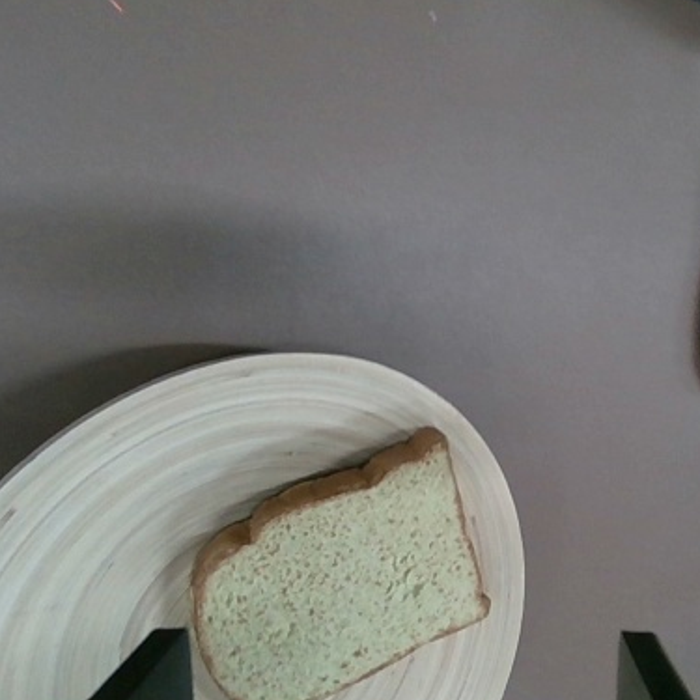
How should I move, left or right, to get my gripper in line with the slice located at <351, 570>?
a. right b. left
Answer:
b. left
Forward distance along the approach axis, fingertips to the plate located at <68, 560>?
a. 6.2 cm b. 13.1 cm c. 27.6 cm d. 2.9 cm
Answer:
b. 13.1 cm
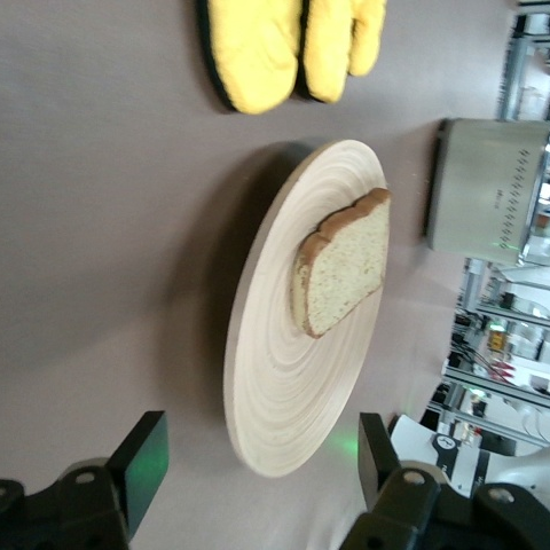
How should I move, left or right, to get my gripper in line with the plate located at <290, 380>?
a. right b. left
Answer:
a. right
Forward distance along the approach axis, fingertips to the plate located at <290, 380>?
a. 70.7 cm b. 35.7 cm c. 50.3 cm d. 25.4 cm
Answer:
d. 25.4 cm
